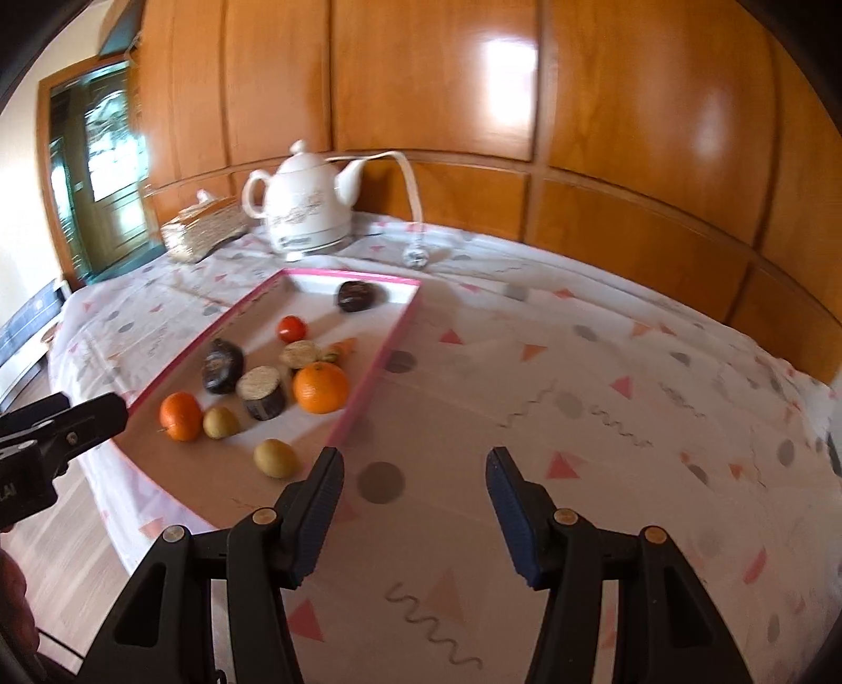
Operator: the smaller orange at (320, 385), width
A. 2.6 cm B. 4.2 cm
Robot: B
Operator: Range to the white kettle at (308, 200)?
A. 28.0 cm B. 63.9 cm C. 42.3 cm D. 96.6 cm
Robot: C
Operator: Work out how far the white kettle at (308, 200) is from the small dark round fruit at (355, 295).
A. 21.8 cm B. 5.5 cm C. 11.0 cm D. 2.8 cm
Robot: A
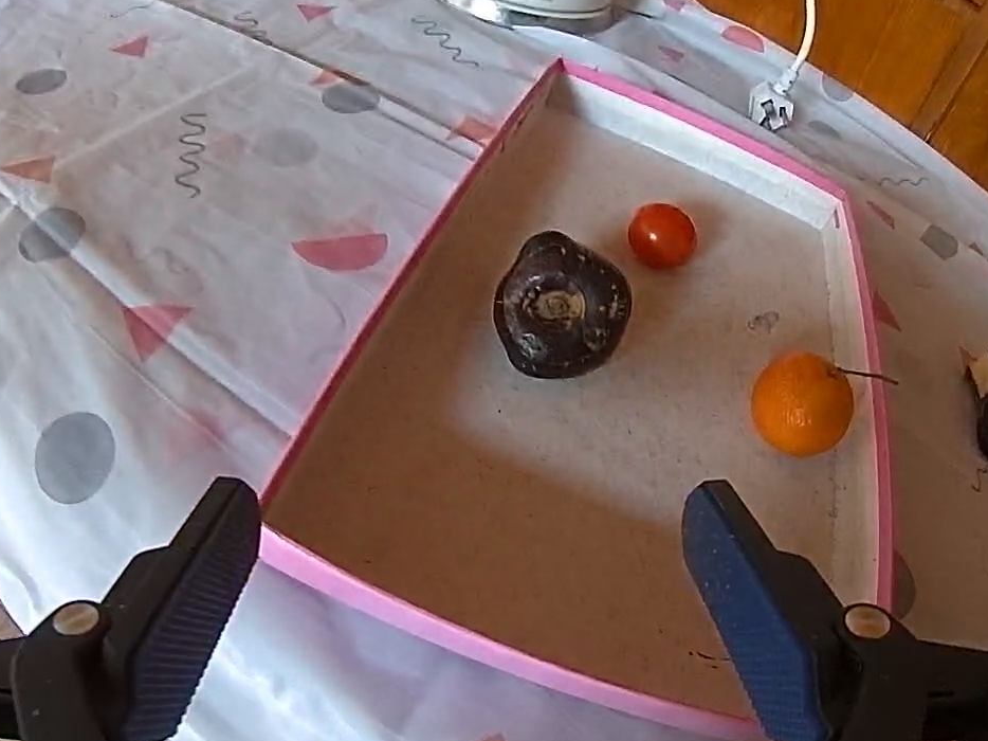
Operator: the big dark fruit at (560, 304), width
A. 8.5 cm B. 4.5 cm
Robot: B
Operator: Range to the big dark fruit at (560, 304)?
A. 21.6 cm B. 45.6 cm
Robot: A
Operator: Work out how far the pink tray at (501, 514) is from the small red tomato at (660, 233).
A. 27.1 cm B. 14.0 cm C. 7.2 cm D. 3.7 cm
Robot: B
